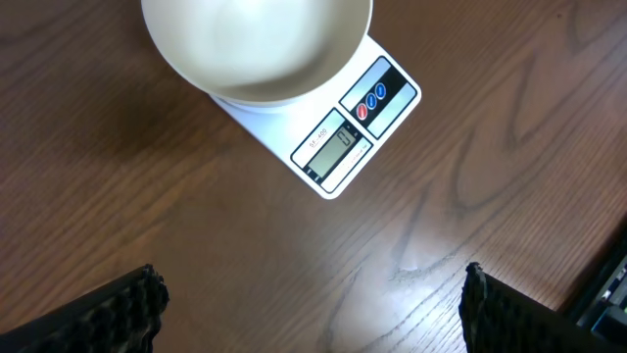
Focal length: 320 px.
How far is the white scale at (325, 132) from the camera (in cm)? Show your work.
True size ≈ 15.1 cm
Edge pixels: (272, 151), (372, 39)
Apparent size = √((372 - 272)² + (151 - 39)²) = 150 px
Depth = focal length × true size / apparent size = 320 × 15.1 / 150 = 32.2 cm
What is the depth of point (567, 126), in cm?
35.5
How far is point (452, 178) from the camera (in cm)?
34.1
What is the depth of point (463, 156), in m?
0.343
